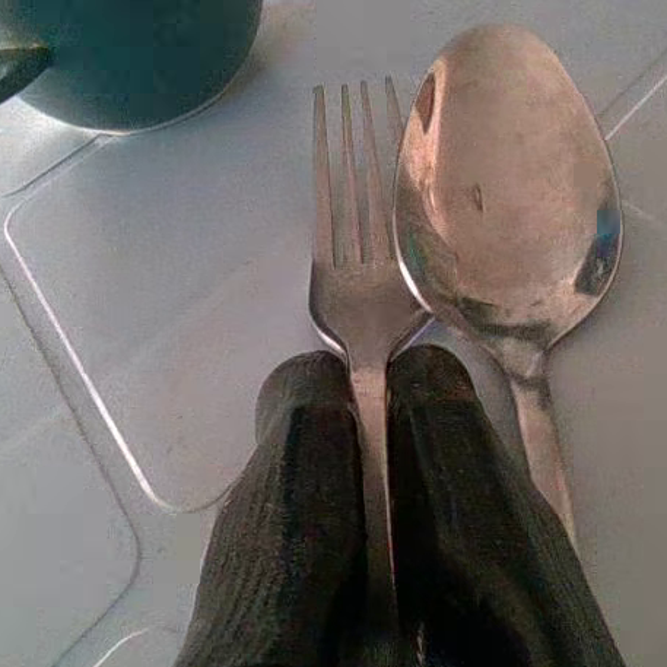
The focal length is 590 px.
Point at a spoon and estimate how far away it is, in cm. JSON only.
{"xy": [510, 210], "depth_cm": 10.8}
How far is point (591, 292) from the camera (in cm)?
10.6
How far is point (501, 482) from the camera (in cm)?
6.6
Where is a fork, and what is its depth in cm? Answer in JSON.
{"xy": [364, 307], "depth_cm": 11.0}
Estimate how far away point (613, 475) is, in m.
0.092
